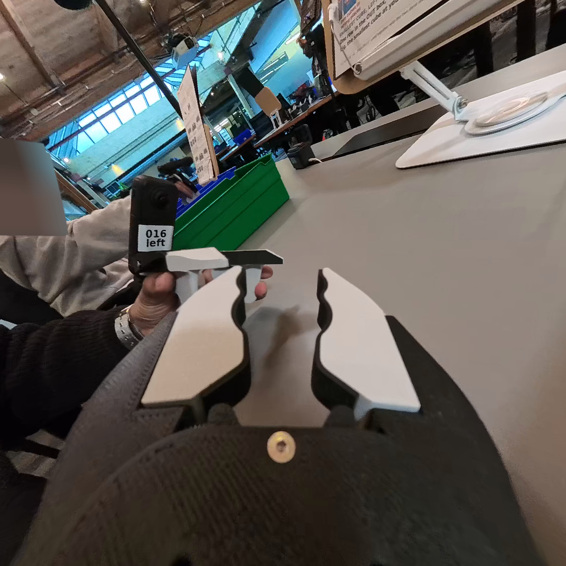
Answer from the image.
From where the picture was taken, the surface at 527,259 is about 16 centimetres away.
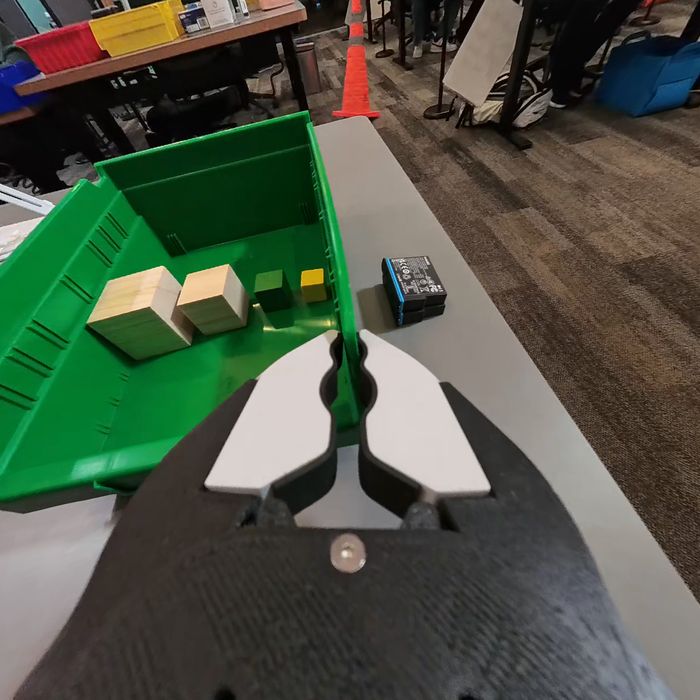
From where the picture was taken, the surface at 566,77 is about 198 centimetres away.
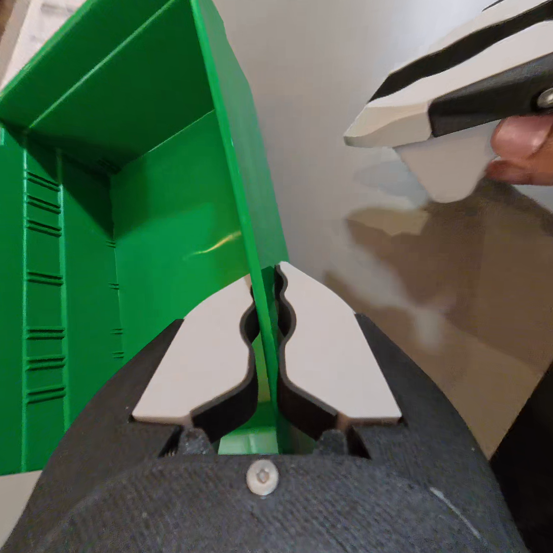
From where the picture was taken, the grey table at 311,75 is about 25 centimetres away.
